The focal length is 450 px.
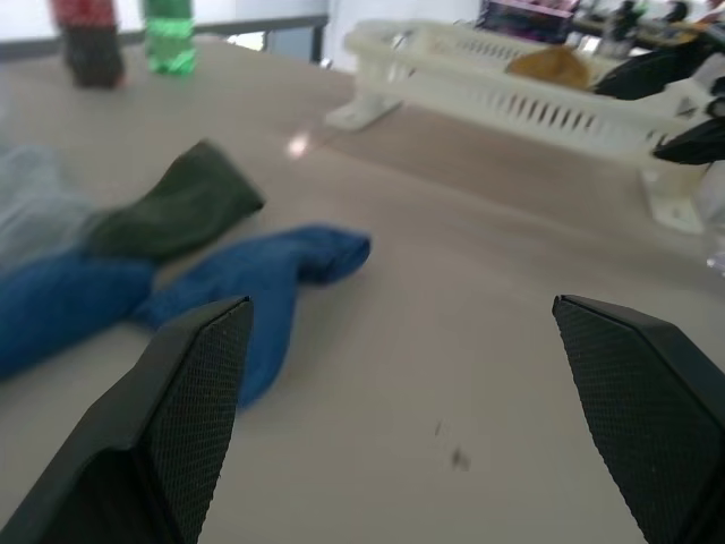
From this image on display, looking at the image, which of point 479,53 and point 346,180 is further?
point 479,53

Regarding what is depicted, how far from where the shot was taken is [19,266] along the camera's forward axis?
0.717 feet

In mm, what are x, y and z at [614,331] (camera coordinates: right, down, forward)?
(44, 10, 78)

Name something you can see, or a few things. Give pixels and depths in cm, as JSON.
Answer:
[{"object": "mustard-yellow sock", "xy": [548, 67], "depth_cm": 40.6}]

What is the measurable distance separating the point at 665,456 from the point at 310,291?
213mm

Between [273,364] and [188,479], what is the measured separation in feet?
0.43

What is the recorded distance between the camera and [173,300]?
22.6 centimetres

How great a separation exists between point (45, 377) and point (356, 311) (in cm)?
15.2

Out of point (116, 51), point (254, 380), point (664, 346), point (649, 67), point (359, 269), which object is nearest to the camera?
point (664, 346)

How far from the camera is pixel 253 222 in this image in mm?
315

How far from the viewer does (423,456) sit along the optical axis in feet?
0.62

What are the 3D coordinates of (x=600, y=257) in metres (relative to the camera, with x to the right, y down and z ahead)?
(0.182, -0.012, 0.339)

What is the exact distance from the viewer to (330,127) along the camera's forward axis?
48.5 centimetres

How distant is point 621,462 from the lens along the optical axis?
0.252ft

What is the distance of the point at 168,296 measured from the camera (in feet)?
0.75

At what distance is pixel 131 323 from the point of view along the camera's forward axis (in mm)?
228

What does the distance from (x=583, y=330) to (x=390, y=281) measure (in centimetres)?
19.4

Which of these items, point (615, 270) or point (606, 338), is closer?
point (606, 338)
